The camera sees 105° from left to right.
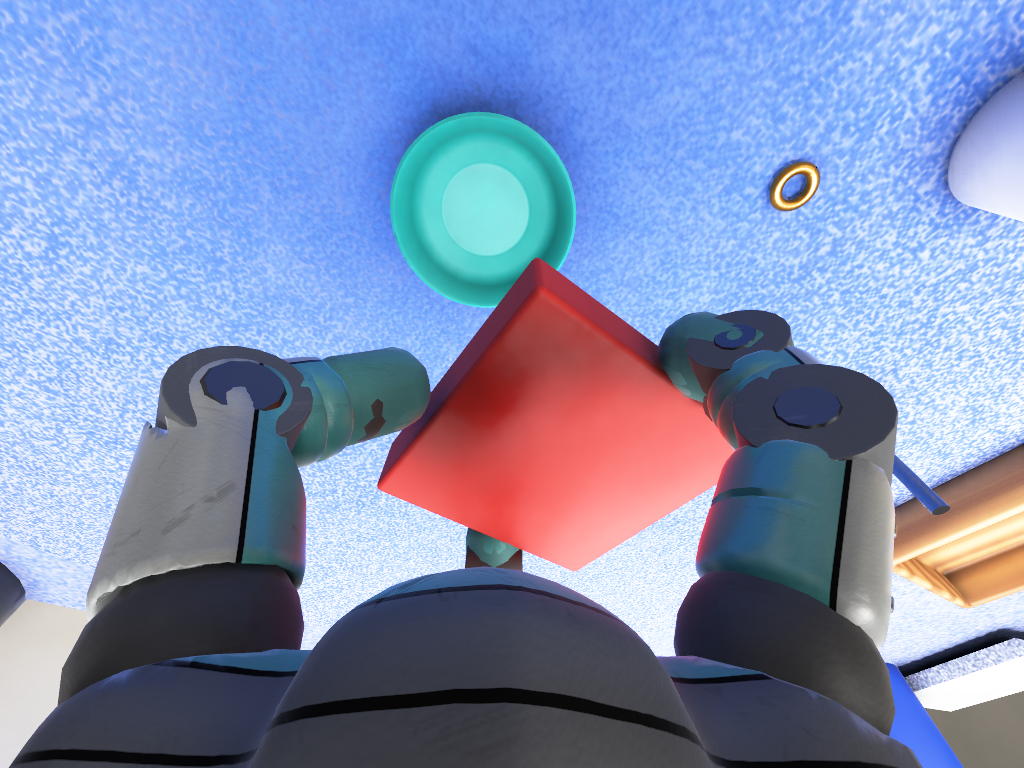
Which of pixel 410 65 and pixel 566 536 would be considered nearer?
pixel 566 536

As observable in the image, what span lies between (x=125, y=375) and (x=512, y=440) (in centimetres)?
44.9

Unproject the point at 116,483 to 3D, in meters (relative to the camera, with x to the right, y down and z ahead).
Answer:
(-0.470, 0.118, 0.469)

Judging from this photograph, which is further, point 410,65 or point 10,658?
point 10,658

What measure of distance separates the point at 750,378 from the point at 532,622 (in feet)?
0.231

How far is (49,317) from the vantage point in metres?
0.336

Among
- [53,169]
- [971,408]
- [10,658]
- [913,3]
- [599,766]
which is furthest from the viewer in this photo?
[10,658]

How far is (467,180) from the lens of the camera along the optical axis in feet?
0.876

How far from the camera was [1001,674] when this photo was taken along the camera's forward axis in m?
0.736

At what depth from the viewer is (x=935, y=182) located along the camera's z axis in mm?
275

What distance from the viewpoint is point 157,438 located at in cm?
6.1

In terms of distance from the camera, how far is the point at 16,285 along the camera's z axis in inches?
12.56

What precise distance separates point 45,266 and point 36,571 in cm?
58.3

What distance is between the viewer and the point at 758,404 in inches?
2.87

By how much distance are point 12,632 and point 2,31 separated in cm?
110.9

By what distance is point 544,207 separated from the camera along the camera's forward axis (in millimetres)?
273

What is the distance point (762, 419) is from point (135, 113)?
0.380 metres

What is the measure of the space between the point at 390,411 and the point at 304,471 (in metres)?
0.429

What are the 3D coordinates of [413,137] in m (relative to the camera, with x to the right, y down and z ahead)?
(-0.064, -0.161, 0.258)

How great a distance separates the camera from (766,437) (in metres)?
0.068

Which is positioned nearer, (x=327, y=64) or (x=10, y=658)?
(x=327, y=64)

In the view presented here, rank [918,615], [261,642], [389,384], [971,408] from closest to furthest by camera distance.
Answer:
[261,642], [389,384], [971,408], [918,615]

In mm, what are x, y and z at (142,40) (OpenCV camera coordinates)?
(-214, -199, 229)
